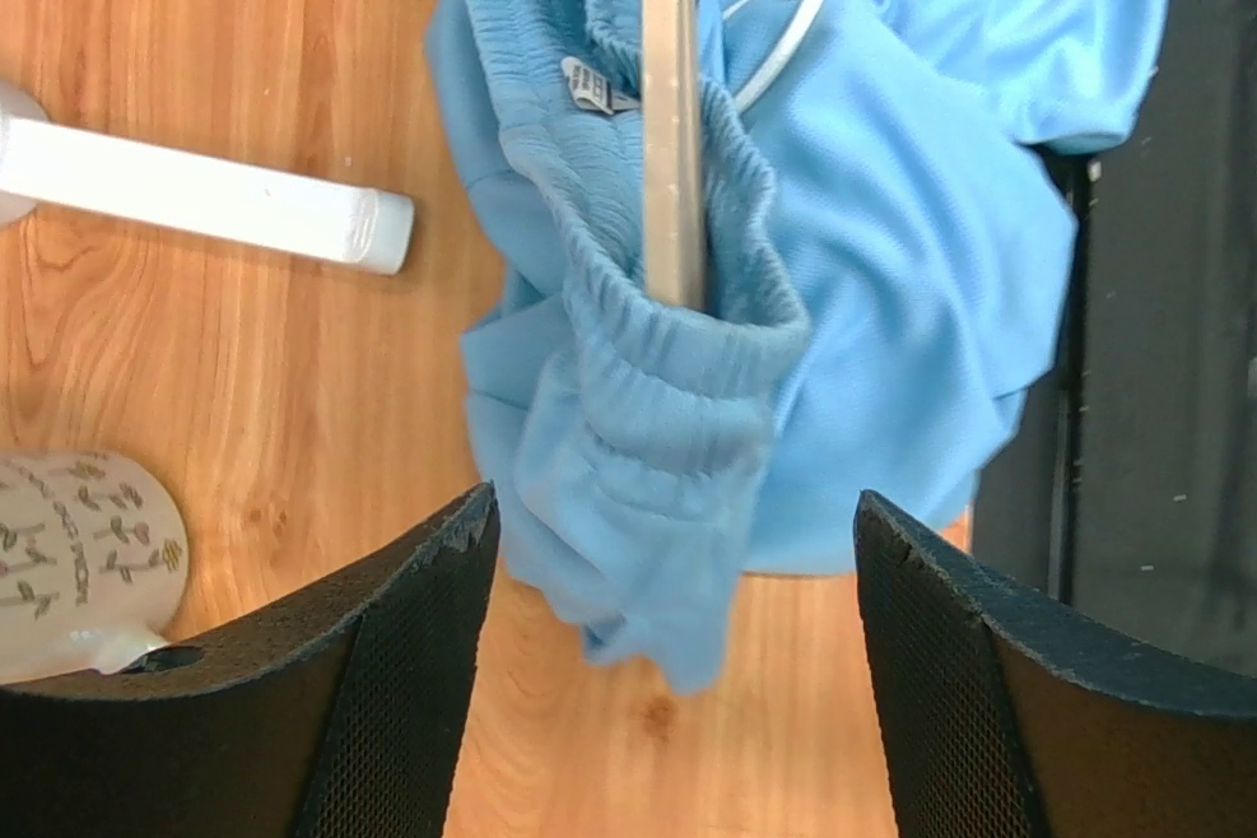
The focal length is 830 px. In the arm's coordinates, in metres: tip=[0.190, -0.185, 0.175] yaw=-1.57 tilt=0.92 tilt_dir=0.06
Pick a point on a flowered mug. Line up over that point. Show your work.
Flowered mug: at (21, 546)
Spot straight below the gripper: (685, 505)
Error right in the image ≈ -0.202 m
Error up in the image ≈ -0.020 m
Image right, in the arm's axes = (cos(yaw), sin(yaw)) = (cos(-1.57), sin(-1.57)) = (0.001, -1.000)
Image up, in the arm's axes = (-sin(yaw), cos(yaw)) = (1.000, 0.001)
Move = error right × image right + error up × image up = -0.202 × (0.001, -1.000) + (-0.020) × (1.000, 0.001) = (-0.020, 0.202) m
Goal = tip + move = (0.190, -0.185) + (-0.020, 0.202) = (0.170, 0.017) m
Length of the move = √((-0.020)² + 0.202²) = 0.203 m
Lined up before the move (within 0.02 m)? 0.203 ≥ 0.02, so no
